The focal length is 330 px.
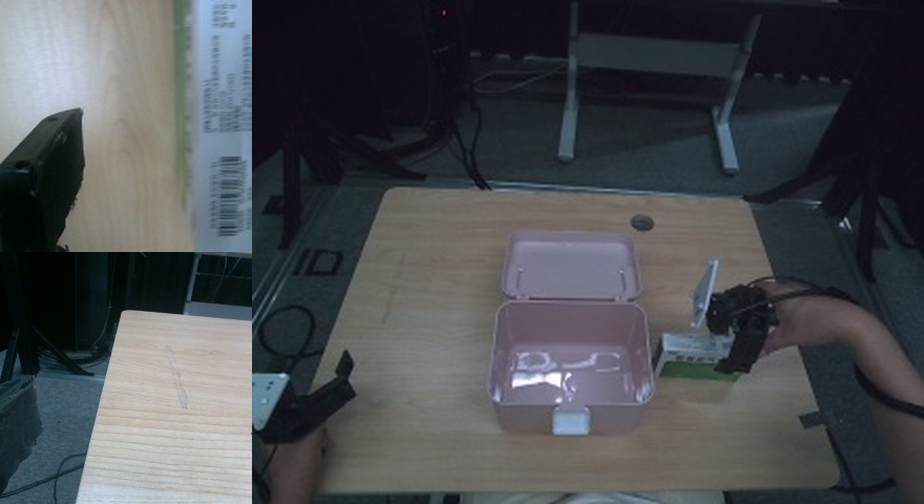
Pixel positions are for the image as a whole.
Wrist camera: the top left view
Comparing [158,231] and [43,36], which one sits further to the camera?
[158,231]

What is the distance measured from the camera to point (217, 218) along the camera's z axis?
0.133 metres

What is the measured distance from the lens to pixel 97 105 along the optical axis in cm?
22.0

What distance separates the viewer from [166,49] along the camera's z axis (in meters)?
0.206

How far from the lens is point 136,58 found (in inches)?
8.24

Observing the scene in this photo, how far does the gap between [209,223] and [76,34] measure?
13.9 centimetres

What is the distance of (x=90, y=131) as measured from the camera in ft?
0.742

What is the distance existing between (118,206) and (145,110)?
7.6cm

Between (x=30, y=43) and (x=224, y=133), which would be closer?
(x=224, y=133)

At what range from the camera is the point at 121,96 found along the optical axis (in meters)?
0.217

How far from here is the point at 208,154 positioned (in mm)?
127

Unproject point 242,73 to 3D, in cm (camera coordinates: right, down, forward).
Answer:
(4.4, -2.0, 11.8)

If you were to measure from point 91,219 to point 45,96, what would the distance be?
0.098 metres

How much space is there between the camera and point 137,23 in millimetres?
203

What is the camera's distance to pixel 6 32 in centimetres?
21.0

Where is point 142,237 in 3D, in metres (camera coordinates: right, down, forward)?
(0.013, 0.085, 0.250)

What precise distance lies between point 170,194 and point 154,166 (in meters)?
0.026

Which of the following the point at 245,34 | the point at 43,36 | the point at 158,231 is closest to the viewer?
the point at 245,34

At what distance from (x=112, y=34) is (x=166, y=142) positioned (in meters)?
0.081

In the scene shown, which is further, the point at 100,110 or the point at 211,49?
the point at 100,110

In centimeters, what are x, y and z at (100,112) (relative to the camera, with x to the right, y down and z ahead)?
(-1.7, -0.9, 22.1)

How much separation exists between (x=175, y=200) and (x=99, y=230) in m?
0.062

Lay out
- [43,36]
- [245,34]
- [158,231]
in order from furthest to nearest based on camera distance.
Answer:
[158,231] → [43,36] → [245,34]
